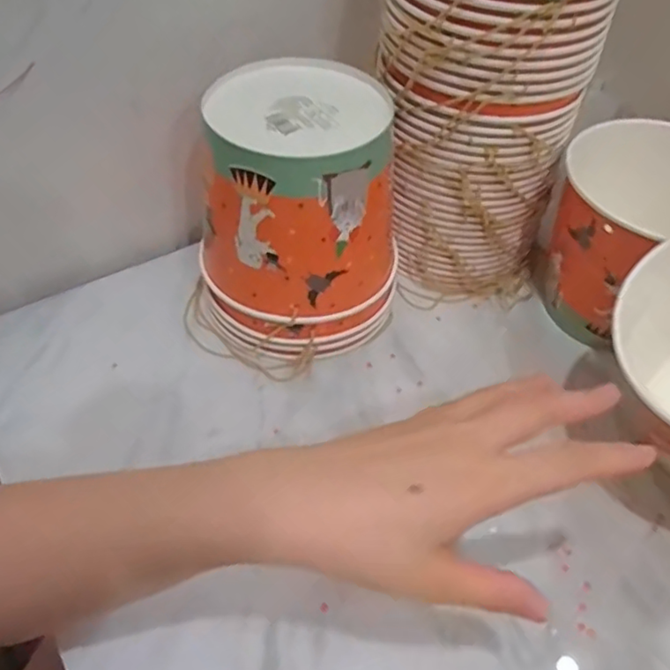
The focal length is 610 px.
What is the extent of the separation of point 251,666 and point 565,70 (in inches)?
17.13

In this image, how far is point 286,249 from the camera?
42.6 centimetres

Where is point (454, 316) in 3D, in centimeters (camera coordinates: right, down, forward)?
(10.5, -1.7, 53.6)

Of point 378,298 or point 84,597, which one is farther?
point 378,298

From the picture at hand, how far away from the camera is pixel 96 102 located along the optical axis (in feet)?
1.54

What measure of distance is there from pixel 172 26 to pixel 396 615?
0.44 metres

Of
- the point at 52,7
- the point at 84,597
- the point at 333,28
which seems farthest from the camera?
the point at 333,28

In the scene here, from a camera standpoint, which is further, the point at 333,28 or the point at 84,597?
the point at 333,28

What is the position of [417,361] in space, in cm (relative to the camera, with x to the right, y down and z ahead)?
(6.8, 2.2, 50.0)

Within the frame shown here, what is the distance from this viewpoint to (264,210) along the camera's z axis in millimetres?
405

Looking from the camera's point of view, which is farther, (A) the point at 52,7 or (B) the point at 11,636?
(A) the point at 52,7

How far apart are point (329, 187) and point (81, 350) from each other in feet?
0.83

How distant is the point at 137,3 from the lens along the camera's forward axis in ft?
1.43

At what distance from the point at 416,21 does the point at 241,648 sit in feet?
1.34

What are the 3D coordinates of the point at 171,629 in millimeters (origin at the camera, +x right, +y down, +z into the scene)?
(-97, 176, 366)

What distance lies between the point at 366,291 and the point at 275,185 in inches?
4.72

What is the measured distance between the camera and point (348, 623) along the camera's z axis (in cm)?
36.8

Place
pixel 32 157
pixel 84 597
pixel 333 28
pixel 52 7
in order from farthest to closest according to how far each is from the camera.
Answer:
pixel 333 28
pixel 32 157
pixel 52 7
pixel 84 597

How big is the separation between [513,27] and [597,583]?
0.36 meters

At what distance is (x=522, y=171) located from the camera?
0.47 m

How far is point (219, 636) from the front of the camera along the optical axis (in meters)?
0.36

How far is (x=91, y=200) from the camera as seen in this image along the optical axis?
52.5cm

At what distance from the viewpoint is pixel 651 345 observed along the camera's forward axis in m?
0.45
